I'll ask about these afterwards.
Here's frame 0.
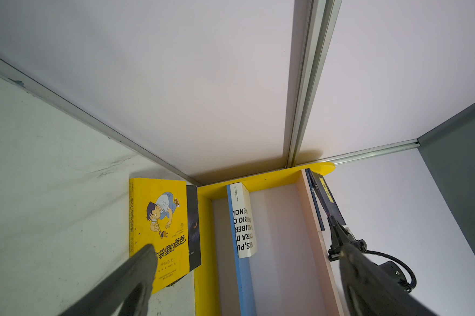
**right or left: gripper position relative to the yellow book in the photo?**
Right.

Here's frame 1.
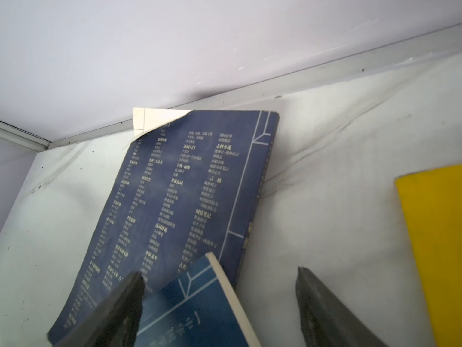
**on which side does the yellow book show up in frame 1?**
Right.

